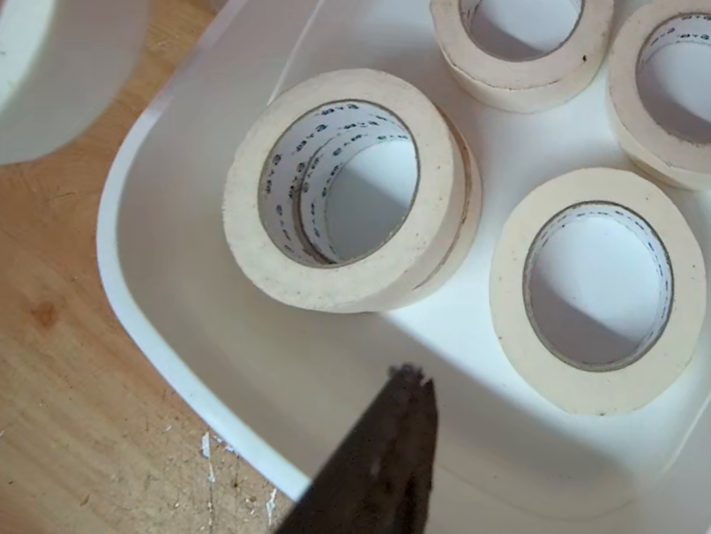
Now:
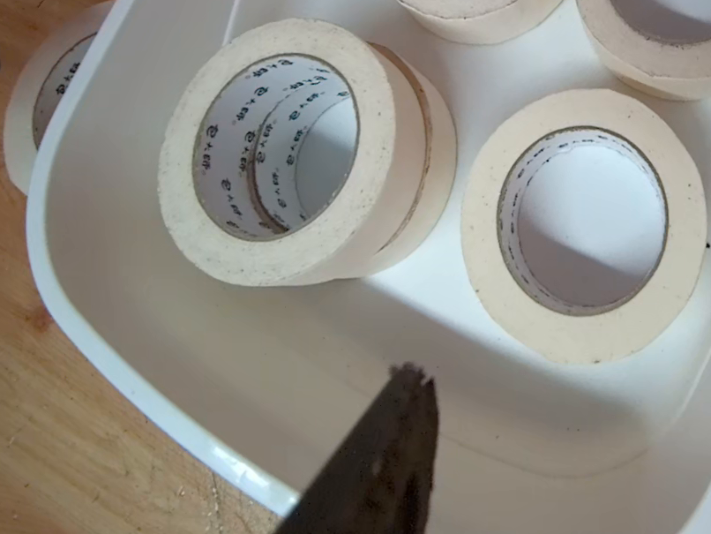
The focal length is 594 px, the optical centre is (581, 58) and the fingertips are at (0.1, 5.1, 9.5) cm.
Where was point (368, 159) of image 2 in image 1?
[426, 206]
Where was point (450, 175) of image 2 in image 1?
[474, 228]
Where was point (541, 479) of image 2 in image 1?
[536, 519]
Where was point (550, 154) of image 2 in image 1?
[567, 221]
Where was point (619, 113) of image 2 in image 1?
[638, 194]
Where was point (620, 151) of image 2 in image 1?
[631, 227]
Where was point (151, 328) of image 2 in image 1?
[198, 333]
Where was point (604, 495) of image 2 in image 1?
out of view
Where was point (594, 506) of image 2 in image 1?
out of view
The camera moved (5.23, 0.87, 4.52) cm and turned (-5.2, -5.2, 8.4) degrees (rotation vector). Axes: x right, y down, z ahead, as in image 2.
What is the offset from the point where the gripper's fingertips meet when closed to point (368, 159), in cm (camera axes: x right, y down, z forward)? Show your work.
Match in image 1: (426, 206)
Lens distortion: small
With the camera's turn undone = (426, 206) rotated by (5.2, 5.2, -8.4) degrees = (503, 164)
Shift in x = 503 - 368 = 135 px
Pixels from centre = 503 - 581 = -78 px
Depth = (focal length * move right - pixels from centre * move ahead) / shift = (594 * 5.23 - (-78) * 4.52) / 135 = (3106.62 - (-352.56)) / 135 = 3459.18 / 135 = 25.6 cm
Right of the camera ~ -9.2 cm
Down from the camera ~ 4.0 cm
From the fingertips = (right, down, depth) - fingertips = (-9.2, 4.0, 25.6) - (0.1, 5.1, 9.5) = (-9.3, -1.1, 16.1) cm
Is that point where the fingertips would close? no
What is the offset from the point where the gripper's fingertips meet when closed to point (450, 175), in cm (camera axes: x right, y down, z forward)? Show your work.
Match in image 1: (474, 228)
Lens distortion: small
With the camera's turn undone = (474, 228) rotated by (5.2, 5.2, -8.4) degrees = (552, 179)
Shift in x = 552 - 450 = 102 px
Pixels from centre = 552 - 581 = -29 px
Depth = (focal length * move right - pixels from centre * move ahead) / shift = (594 * 5.23 - (-29) * 4.52) / 102 = (3106.62 - (-131.08)) / 102 = 3237.7 / 102 = 31.7 cm
Right of the camera ~ -7.0 cm
Down from the camera ~ 5.8 cm
From the fingertips = (right, down, depth) - fingertips = (-7.0, 5.8, 31.7) - (0.1, 5.1, 9.5) = (-7.1, 0.7, 22.2) cm
Is that point where the fingertips would close? no
